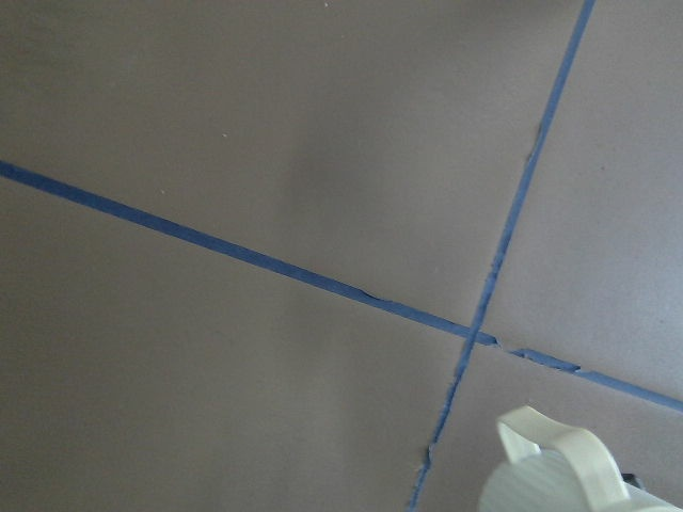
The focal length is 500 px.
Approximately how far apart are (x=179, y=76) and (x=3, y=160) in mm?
131

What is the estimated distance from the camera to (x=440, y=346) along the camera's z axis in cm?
43.5

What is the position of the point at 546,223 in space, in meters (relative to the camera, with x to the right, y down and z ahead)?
(0.186, -0.032, 0.451)

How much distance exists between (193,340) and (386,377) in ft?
0.534

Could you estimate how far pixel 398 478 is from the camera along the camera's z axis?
0.437 metres

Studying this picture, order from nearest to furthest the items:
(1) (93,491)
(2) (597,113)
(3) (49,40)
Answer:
(3) (49,40) < (1) (93,491) < (2) (597,113)

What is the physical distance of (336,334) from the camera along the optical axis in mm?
409

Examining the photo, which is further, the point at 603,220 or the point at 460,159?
the point at 603,220

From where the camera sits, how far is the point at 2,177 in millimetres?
335

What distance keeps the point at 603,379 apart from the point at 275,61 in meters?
0.421

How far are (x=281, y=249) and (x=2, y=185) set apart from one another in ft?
0.640

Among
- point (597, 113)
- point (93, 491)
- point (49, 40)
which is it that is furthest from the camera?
point (597, 113)

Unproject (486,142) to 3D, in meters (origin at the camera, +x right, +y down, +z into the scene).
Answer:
(0.123, -0.100, 0.426)

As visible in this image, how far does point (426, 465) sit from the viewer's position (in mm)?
447

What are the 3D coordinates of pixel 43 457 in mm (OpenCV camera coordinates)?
(-218, 145, 360)

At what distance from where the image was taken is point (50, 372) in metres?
0.356

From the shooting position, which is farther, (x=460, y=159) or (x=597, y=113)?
(x=597, y=113)

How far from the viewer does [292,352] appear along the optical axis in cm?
40.1

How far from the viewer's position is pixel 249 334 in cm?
39.0

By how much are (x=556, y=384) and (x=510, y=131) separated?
0.790 feet

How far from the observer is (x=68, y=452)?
364 mm

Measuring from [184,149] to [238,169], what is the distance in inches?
1.61

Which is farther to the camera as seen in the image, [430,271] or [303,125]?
[430,271]
